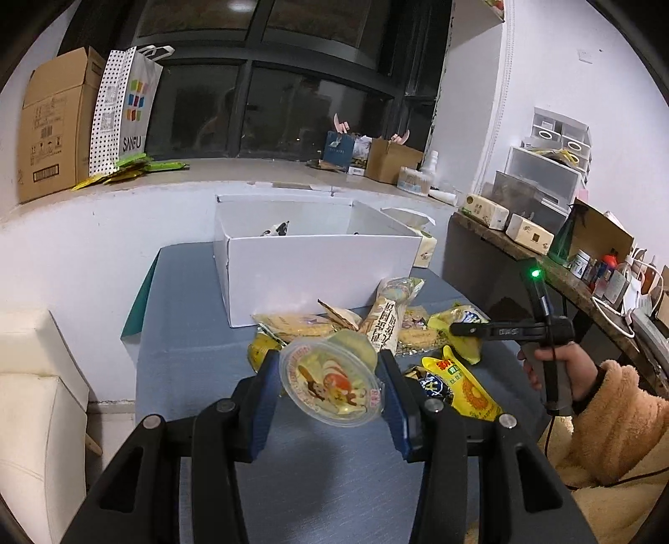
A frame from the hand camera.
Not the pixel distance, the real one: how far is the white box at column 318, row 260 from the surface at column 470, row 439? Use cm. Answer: 26.8 cm
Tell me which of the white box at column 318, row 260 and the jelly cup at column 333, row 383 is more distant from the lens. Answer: The white box
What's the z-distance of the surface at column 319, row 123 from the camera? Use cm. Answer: 95.2 cm
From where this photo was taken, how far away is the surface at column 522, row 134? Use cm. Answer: 70.3 cm
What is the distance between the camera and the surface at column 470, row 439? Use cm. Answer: 5.9 cm
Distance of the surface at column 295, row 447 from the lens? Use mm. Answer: 195 mm
